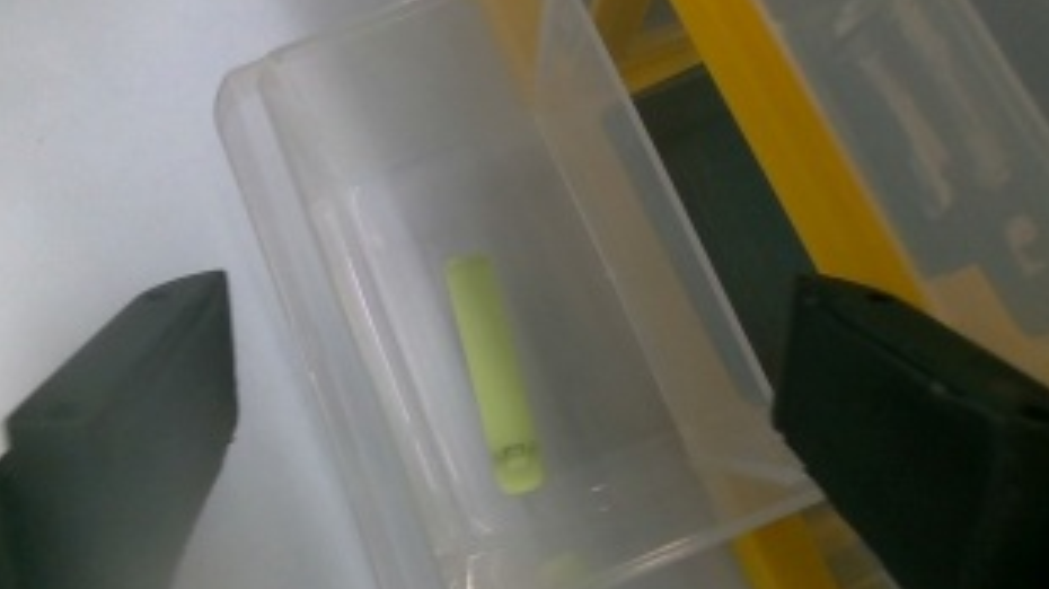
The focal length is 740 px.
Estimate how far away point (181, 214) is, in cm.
25.0
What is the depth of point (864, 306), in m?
0.085
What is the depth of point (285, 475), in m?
0.232
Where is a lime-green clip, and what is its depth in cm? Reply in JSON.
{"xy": [478, 299], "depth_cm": 20.5}
